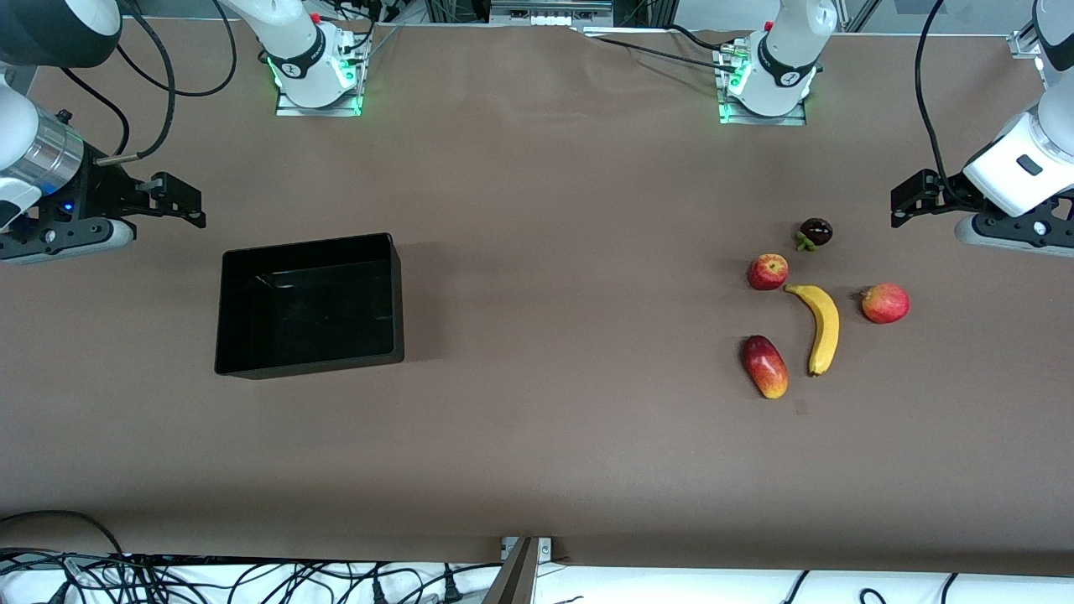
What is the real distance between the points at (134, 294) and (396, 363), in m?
0.567
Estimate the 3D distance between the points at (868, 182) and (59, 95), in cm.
185.5
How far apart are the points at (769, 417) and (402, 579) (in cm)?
73.2
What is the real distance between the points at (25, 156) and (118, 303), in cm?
74.8
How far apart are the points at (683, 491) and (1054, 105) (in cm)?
75.8
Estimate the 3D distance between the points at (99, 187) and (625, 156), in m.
0.946
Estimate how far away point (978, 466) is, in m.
1.011
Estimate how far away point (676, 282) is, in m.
1.125
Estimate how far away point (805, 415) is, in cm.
104.1
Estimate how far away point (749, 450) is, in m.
1.017
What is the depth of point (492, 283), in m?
1.127
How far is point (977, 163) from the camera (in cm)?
50.3
